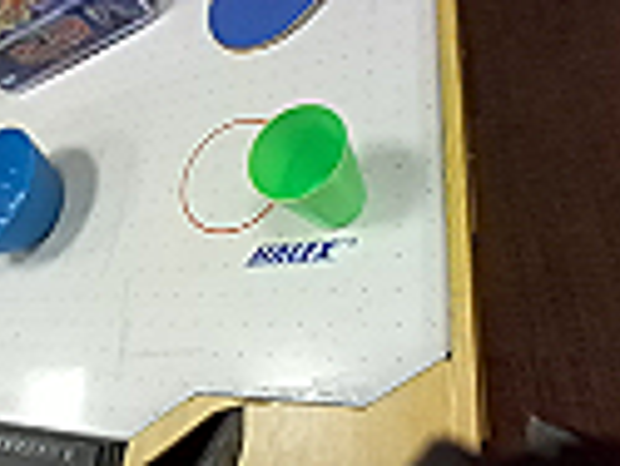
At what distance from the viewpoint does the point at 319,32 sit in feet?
1.483

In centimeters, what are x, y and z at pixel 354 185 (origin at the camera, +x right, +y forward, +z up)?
(3.2, 32.0, 3.4)

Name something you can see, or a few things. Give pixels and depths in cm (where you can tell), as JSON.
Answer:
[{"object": "green cup", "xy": [310, 161], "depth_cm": 36.4}, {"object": "table", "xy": [275, 334], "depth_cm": 35.3}, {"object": "disc", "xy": [260, 17]}]

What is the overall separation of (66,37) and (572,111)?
1.107 meters

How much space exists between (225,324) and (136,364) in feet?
0.312

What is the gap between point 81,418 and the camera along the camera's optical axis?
401 mm

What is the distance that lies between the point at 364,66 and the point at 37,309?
414 millimetres

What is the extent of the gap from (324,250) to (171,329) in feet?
0.513

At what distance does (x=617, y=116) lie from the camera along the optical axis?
3.464 feet

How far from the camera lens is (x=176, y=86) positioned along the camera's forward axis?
51.8 centimetres

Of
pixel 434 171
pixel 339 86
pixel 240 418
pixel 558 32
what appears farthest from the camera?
pixel 558 32

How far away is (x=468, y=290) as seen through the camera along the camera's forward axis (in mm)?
288

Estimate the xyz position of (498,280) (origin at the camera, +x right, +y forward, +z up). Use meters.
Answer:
(0.432, 1.020, -0.108)

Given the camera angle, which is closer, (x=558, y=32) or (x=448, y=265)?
(x=448, y=265)

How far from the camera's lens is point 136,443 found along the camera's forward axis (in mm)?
368

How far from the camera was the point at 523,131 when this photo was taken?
3.757ft

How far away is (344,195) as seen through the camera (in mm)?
314

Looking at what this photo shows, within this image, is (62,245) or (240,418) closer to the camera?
(240,418)
